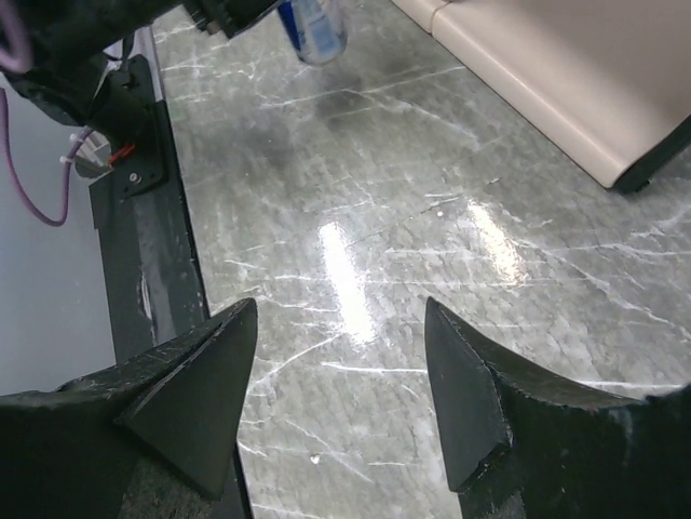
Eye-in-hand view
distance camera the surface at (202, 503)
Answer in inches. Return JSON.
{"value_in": 3.8}
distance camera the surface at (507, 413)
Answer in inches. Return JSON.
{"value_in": 2.7}
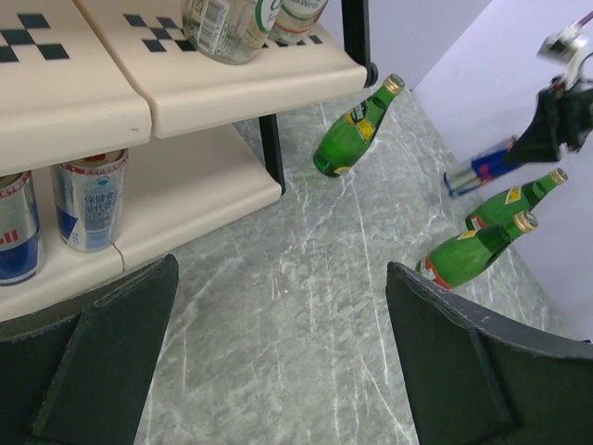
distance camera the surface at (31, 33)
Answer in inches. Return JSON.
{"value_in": 7.7}
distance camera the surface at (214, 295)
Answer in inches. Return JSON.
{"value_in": 16.3}
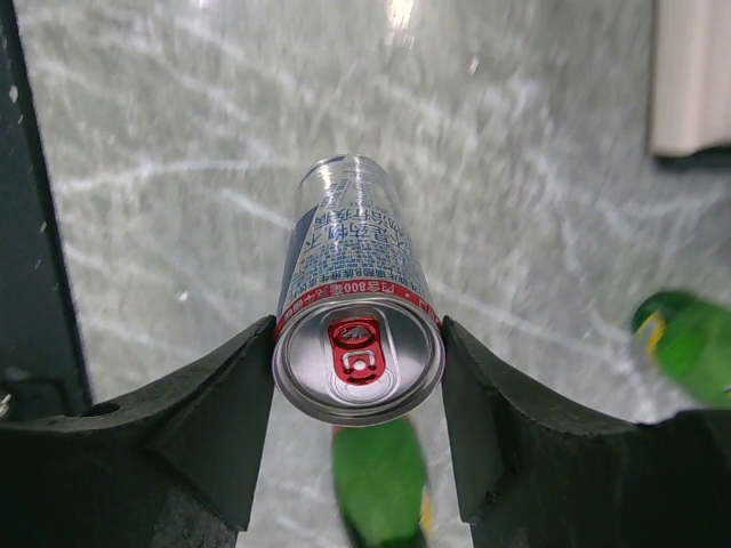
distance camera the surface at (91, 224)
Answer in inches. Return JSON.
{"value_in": 11.3}
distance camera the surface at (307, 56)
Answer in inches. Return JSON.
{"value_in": 10.3}
